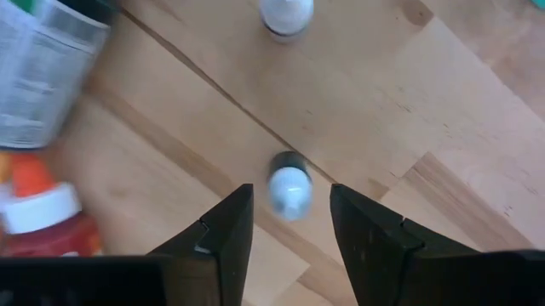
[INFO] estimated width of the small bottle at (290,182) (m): 0.018
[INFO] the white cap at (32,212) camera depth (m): 0.123
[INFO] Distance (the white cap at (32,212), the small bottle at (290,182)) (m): 0.116
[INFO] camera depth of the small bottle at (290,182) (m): 0.114
